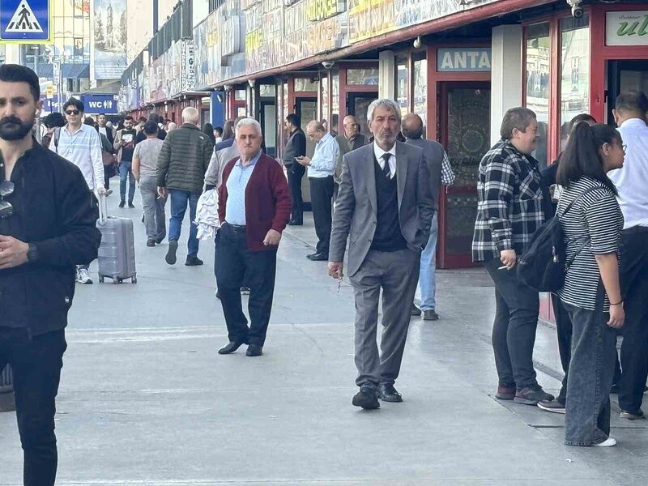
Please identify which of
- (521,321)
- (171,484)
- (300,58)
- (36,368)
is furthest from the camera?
(300,58)

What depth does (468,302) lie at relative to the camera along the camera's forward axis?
12031 mm

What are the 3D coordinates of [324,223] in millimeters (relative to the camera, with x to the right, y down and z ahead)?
(5, -236, 15742)

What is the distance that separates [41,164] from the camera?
468 cm

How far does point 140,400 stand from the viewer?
7.67 m

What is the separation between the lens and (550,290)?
6.64m

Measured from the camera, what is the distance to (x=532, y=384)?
7555mm

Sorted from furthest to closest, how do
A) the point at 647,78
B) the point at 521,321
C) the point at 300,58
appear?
the point at 300,58 → the point at 647,78 → the point at 521,321

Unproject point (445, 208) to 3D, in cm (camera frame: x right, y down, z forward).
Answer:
(137, -39, 1438)

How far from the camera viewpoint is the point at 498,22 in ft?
40.3

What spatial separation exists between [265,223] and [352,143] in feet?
22.2

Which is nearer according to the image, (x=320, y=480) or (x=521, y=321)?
(x=320, y=480)

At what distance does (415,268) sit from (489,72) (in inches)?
273

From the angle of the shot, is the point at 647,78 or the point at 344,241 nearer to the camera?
the point at 344,241

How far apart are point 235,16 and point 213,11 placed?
17.9ft

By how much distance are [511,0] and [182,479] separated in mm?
5248

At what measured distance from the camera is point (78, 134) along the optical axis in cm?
1301

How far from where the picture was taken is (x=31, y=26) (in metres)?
12.9

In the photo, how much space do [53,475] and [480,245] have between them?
3592 mm

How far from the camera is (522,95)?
11.8 meters

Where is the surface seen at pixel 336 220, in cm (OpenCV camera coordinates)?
(8, -13, 764)

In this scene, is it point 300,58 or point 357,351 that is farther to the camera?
point 300,58

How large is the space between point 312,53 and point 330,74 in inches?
39.9
